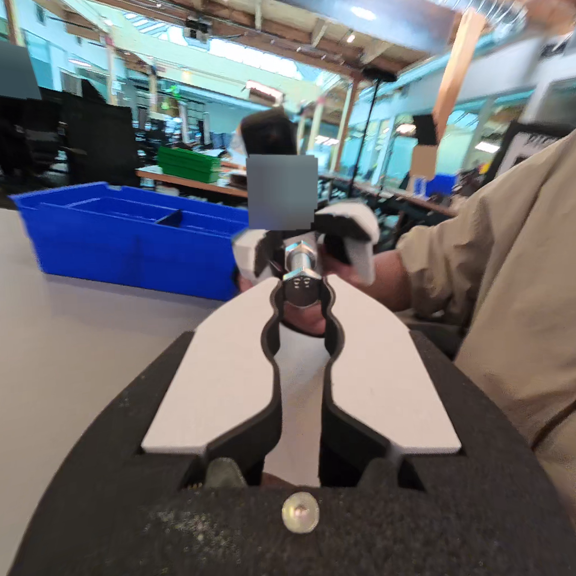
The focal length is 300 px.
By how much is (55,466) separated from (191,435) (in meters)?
0.217

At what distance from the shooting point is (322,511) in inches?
1.87

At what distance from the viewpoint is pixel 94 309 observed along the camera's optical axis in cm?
38.7

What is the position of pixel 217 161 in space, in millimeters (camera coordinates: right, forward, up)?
(-386, 1770, 711)

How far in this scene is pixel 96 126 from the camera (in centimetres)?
213.9

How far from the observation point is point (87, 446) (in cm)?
6.4

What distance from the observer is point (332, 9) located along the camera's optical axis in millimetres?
3477

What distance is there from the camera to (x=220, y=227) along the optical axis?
61.0 centimetres

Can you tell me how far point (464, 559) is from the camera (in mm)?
41

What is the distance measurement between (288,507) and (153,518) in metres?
0.021

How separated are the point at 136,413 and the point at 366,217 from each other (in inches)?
6.15

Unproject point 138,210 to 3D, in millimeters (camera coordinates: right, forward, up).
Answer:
(-278, 597, 145)

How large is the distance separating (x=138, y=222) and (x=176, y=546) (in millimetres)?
415

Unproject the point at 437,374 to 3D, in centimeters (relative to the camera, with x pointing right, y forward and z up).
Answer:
(3.9, 7.6, -2.3)

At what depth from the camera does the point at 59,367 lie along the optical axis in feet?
0.956

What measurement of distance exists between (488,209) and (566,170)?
0.084 m

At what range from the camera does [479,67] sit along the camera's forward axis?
4.435 meters
